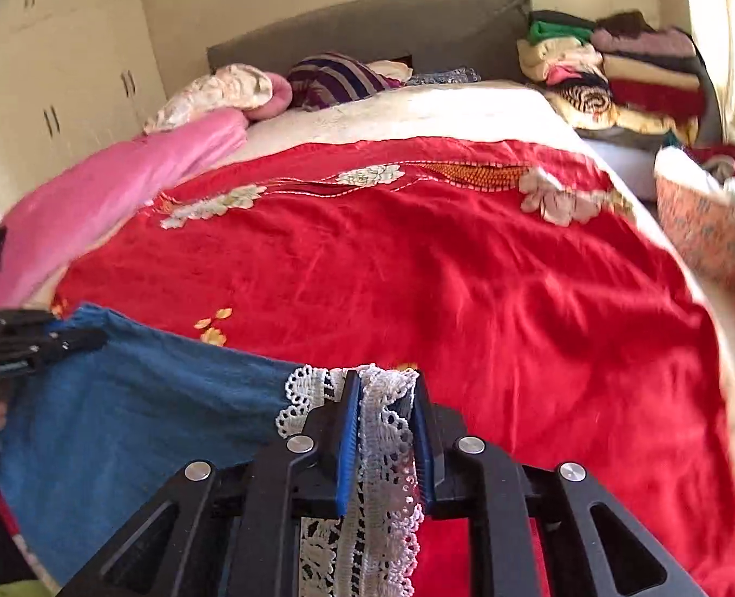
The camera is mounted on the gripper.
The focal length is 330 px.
Operator: Between point (277, 347) and point (652, 333), which is further from where the shot was taken? Format: JSON
Robot: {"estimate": "point (277, 347)"}
Operator: Where in the image do you see a striped pillow, and how far from the camera (in millimetres)? Format: JSON
Robot: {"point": [339, 78], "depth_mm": 1257}
Operator: In this picture, how far from the camera is point (455, 56)? (Unit: millimetres) Format: JSON
Robot: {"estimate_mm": 1419}
